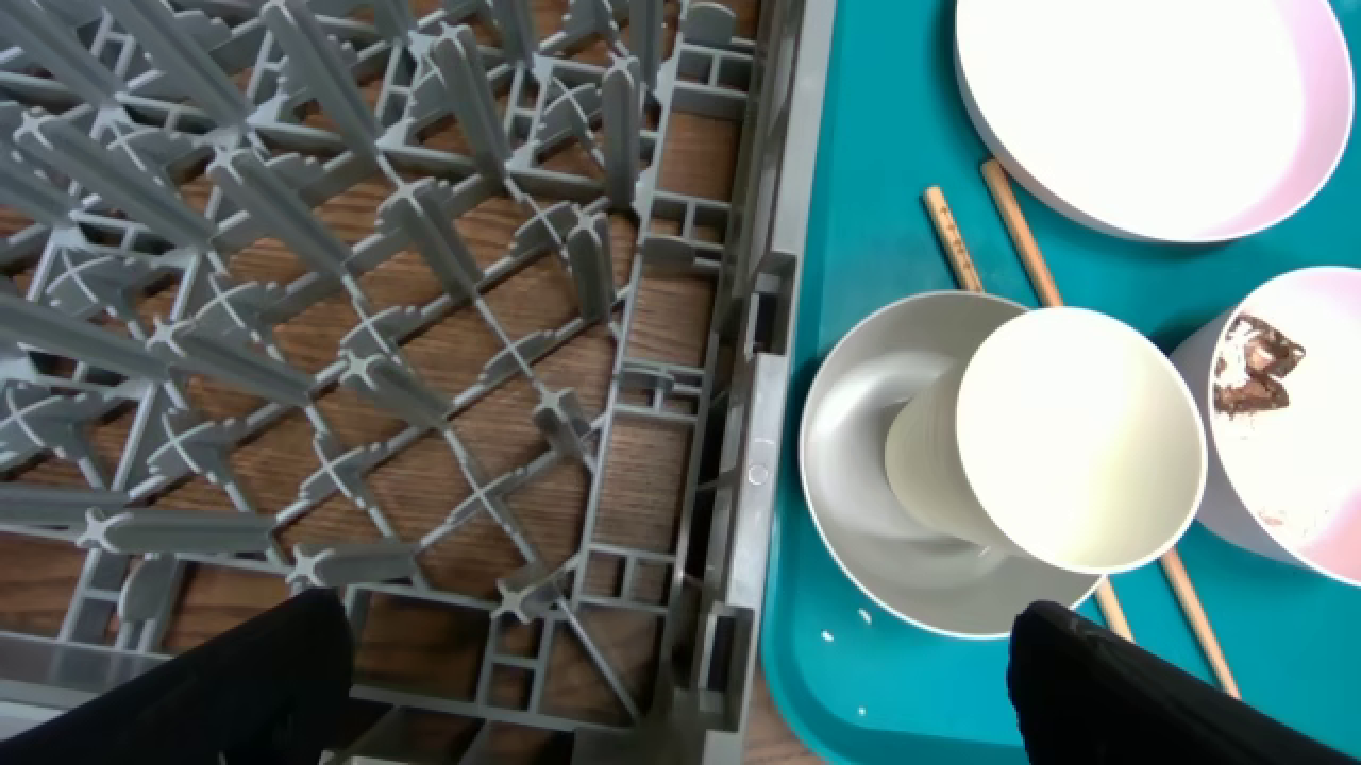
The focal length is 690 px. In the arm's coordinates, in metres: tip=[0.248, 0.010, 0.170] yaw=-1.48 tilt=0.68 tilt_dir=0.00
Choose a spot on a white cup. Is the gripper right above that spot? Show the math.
White cup: at (1074, 434)
Spot straight below the gripper: (642, 572)
Offset right in the image ≈ 0.125 m
Offset up in the image ≈ 0.044 m
Image right, in the arm's axes = (cos(yaw), sin(yaw)) = (cos(-1.48), sin(-1.48)) = (0.091, -0.996)
Image up, in the arm's axes = (-sin(yaw), cos(yaw)) = (0.996, 0.091)
Move = offset right × image right + offset up × image up = 0.125 × (0.091, -0.996) + 0.044 × (0.996, 0.091) = (0.055, -0.120) m
Goal = tip + move = (0.248, 0.010) + (0.055, -0.120) = (0.303, -0.110) m
Distance to move = √(0.055² + (-0.120)²) = 0.132 m
Lined up (within 0.02 m)? 0.132 ≥ 0.02, so no
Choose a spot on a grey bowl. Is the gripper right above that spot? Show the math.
Grey bowl: at (872, 468)
Spot straight below the gripper: (642, 572)
Offset right in the image ≈ 0.092 m
Offset up in the image ≈ 0.041 m
Image right, in the arm's axes = (cos(yaw), sin(yaw)) = (cos(-1.48), sin(-1.48)) = (0.091, -0.996)
Image up, in the arm's axes = (-sin(yaw), cos(yaw)) = (0.996, 0.091)
Move = offset right × image right + offset up × image up = 0.092 × (0.091, -0.996) + 0.041 × (0.996, 0.091) = (0.049, -0.088) m
Goal = tip + move = (0.248, 0.010) + (0.049, -0.088) = (0.297, -0.078) m
Distance to move = √(0.049² + (-0.088)²) = 0.101 m
Lined up (within 0.02 m)? 0.101 ≥ 0.02, so no
